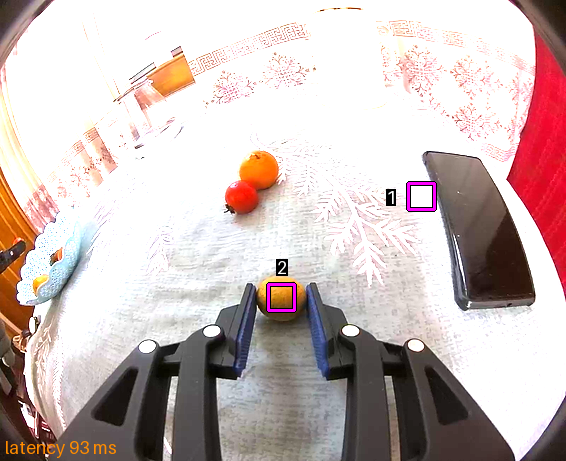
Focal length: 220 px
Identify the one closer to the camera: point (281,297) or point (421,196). point (281,297)
